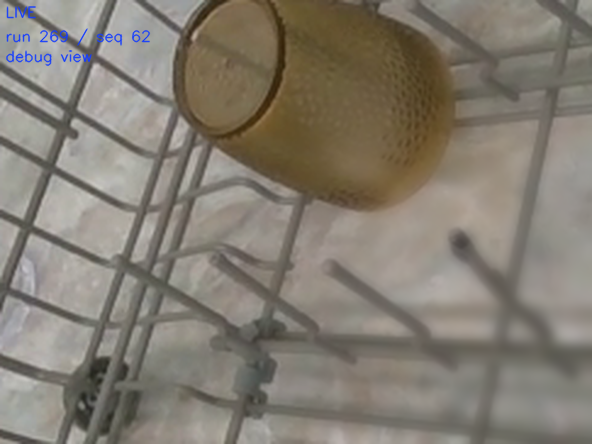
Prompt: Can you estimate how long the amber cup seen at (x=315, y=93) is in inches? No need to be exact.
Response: 4 inches

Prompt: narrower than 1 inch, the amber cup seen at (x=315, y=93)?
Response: No

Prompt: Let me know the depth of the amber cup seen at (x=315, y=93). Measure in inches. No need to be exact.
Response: 12 inches

